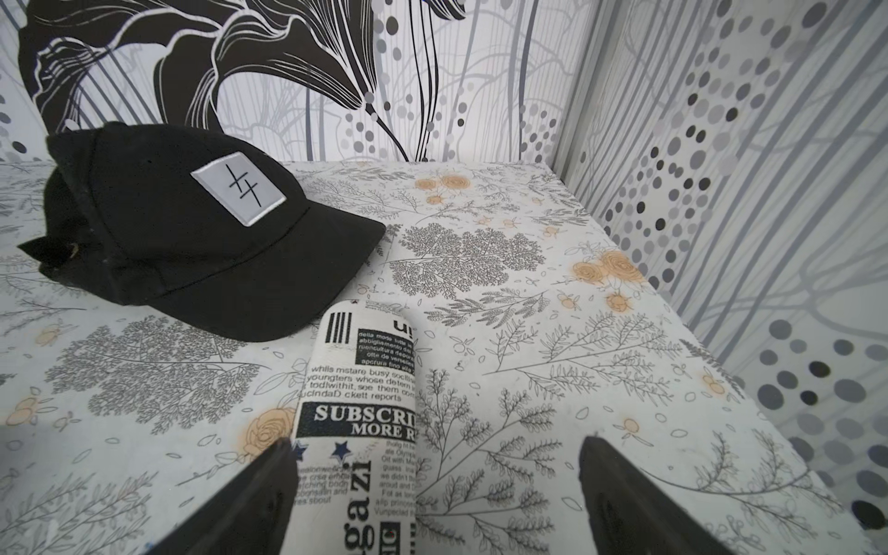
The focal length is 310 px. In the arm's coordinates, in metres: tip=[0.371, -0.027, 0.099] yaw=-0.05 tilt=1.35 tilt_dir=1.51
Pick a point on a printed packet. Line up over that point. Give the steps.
Printed packet: pixel (359, 385)
Spot straight below the gripper: (430, 536)
Offset right in the image ≈ -0.040 m
Offset up in the image ≈ 0.049 m
Image right, in the arm's axes = (cos(yaw), sin(yaw)) = (cos(-0.05), sin(-0.05)) = (0.999, -0.050)
Image up, in the arm's axes = (-sin(yaw), cos(yaw)) = (0.050, 0.999)
Move = offset right × image right + offset up × image up = -0.040 × (0.999, -0.050) + 0.049 × (0.050, 0.999) = (-0.038, 0.051) m
Goal = tip + move = (0.371, -0.027) + (-0.038, 0.051) = (0.333, 0.024) m
Distance to move = √((-0.038)² + 0.051²) = 0.064 m
Lined up before the move (within 0.02 m)? 0.064 ≥ 0.02, so no
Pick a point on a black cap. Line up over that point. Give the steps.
Black cap: pixel (193, 239)
Spot straight below the gripper: (430, 536)
Offset right in the image ≈ -0.169 m
Offset up in the image ≈ 0.136 m
Image right, in the arm's axes = (cos(yaw), sin(yaw)) = (cos(-0.05), sin(-0.05)) = (0.999, -0.050)
Image up, in the arm's axes = (-sin(yaw), cos(yaw)) = (0.050, 0.999)
Move = offset right × image right + offset up × image up = -0.169 × (0.999, -0.050) + 0.136 × (0.050, 0.999) = (-0.162, 0.144) m
Goal = tip + move = (0.371, -0.027) + (-0.162, 0.144) = (0.209, 0.117) m
Distance to move = √((-0.162)² + 0.144²) = 0.217 m
Lined up before the move (within 0.02 m)? 0.217 ≥ 0.02, so no
